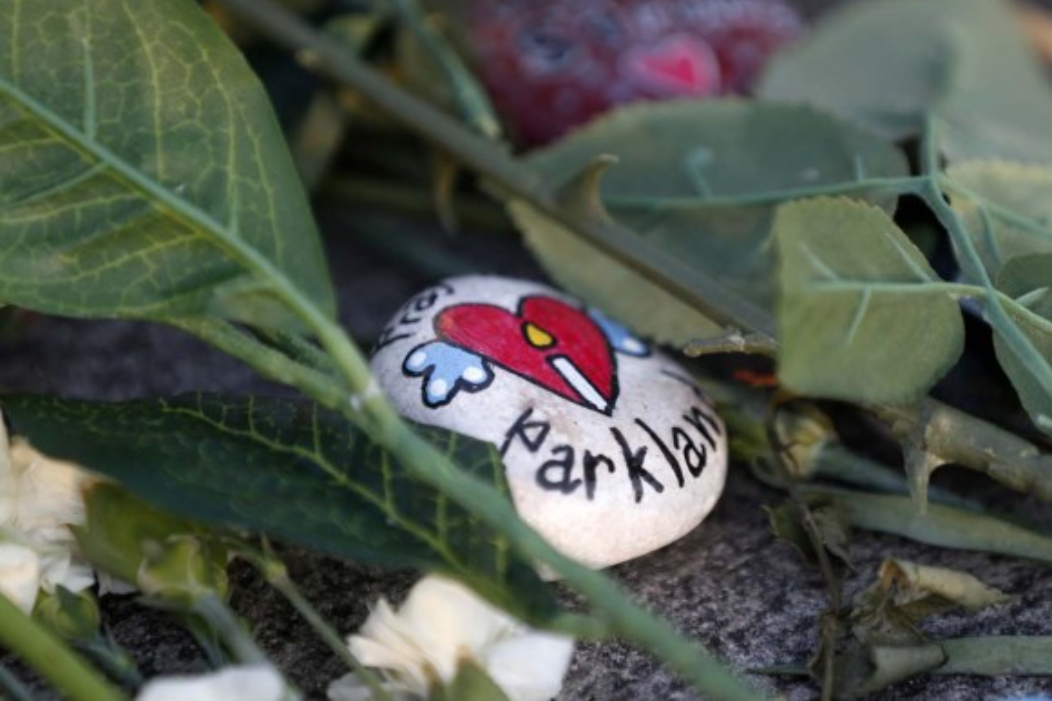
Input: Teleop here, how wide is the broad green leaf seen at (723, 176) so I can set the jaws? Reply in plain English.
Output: That'd be about 36 millimetres.
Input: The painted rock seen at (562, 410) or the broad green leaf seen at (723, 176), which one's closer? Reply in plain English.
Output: The painted rock.
